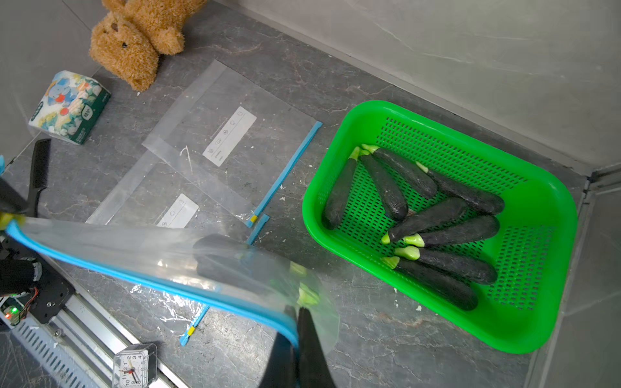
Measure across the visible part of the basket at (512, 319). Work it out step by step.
True size ~ 25.9 cm
Edge pixels: (410, 297), (489, 145)
Apparent size = sqrt((489 - 410)**2 + (297 - 145)**2) = 171 px
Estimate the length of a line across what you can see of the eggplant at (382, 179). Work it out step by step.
True size ~ 12.7 cm
Edge pixels: (371, 156), (402, 220)
Apparent size = sqrt((402 - 371)**2 + (220 - 156)**2) = 71 px
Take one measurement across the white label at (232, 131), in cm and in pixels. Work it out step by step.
True size ~ 13.7 cm
Edge pixels: (210, 160), (248, 111)
Apparent size = sqrt((248 - 210)**2 + (160 - 111)**2) = 62 px
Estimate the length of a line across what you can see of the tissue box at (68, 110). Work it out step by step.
True size ~ 14.3 cm
Edge pixels: (54, 136), (87, 77)
Apparent size = sqrt((87 - 54)**2 + (136 - 77)**2) = 68 px
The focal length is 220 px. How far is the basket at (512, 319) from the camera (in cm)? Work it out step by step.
Distance from the camera = focal length * true size / apparent size = 220 * 25.9 / 171 = 33.3 cm
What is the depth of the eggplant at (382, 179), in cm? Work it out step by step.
Distance from the camera = focal length * true size / apparent size = 220 * 12.7 / 71 = 39.4 cm
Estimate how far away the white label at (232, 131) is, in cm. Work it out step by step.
Distance from the camera = focal length * true size / apparent size = 220 * 13.7 / 62 = 48.6 cm
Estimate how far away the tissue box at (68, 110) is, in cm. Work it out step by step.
Distance from the camera = focal length * true size / apparent size = 220 * 14.3 / 68 = 46.3 cm
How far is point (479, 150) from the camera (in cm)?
35.0
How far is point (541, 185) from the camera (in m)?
0.332
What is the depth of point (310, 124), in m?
0.490
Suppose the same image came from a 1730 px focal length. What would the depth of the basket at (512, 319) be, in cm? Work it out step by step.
Distance from the camera = focal length * true size / apparent size = 1730 * 25.9 / 171 = 262.0 cm
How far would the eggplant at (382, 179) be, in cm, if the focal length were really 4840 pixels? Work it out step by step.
Distance from the camera = focal length * true size / apparent size = 4840 * 12.7 / 71 = 865.7 cm
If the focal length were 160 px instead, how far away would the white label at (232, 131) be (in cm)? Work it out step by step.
Distance from the camera = focal length * true size / apparent size = 160 * 13.7 / 62 = 35.4 cm
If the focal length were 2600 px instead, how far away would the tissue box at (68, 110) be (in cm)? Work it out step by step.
Distance from the camera = focal length * true size / apparent size = 2600 * 14.3 / 68 = 546.8 cm
